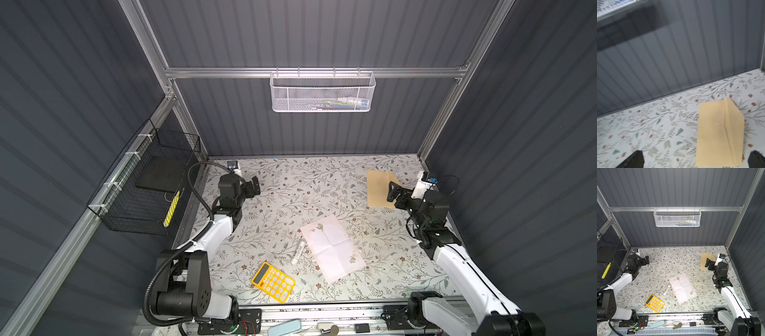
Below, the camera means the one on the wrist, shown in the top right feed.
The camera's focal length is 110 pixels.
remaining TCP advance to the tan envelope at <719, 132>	19 centimeters.
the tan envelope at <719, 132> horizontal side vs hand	Right.
